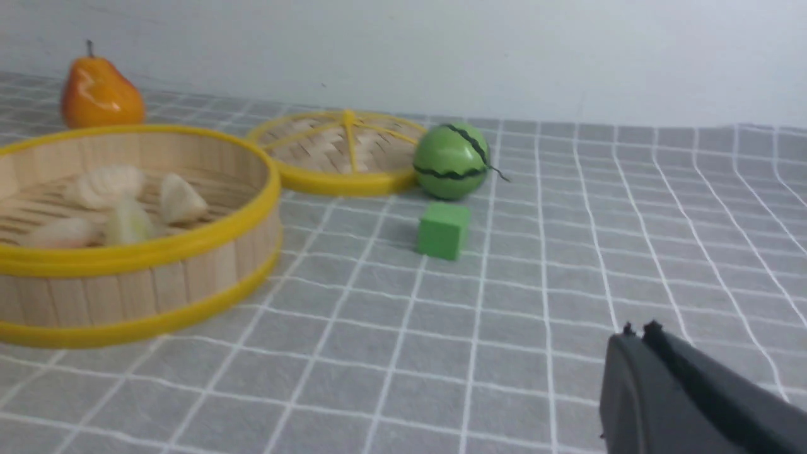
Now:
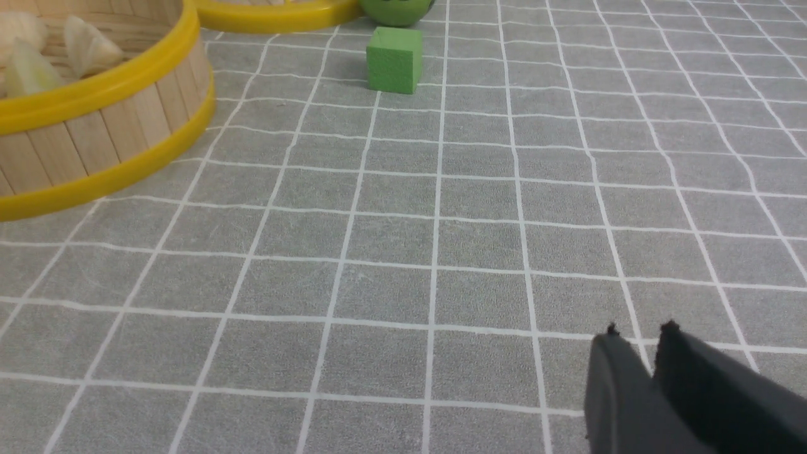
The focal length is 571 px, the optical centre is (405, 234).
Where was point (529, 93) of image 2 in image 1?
[564, 270]
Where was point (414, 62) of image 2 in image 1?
[461, 235]
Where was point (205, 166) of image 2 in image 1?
[263, 313]
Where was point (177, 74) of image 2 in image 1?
[251, 230]
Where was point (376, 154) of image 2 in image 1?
[418, 315]
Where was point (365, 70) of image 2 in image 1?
[415, 236]
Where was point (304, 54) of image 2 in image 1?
[360, 217]
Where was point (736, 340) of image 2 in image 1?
out of view
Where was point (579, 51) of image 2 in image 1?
[611, 235]
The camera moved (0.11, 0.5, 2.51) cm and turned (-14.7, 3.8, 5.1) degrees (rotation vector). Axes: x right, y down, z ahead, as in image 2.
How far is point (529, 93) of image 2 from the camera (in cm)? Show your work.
In image 1: (564, 270)
Lens distortion: small
With the camera's turn undone = (564, 270) rotated by (14.7, -3.8, -5.1) degrees = (522, 110)
Parallax in y = 110 - 93 = 17 px
Pixels from centre = 110 - 234 = -124 px
Depth = (focal length * move down - pixels from centre * move ahead) / parallax = (571 * 0.5 - (-124) * 2.51) / 17 = (285.5 - (-311.24)) / 17 = 596.74 / 17 = 35.1 cm
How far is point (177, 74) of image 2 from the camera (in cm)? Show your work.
In image 1: (251, 230)
Lens distortion: small
With the camera's turn undone = (251, 230) rotated by (14.7, -3.8, -5.1) degrees = (197, 95)
Parallax in y = 95 - 74 = 21 px
Pixels from centre = 95 - 234 = -139 px
Depth = (focal length * move down - pixels from centre * move ahead) / parallax = (571 * 0.5 - (-139) * 2.51) / 21 = (285.5 - (-348.89)) / 21 = 634.39 / 21 = 30.2 cm
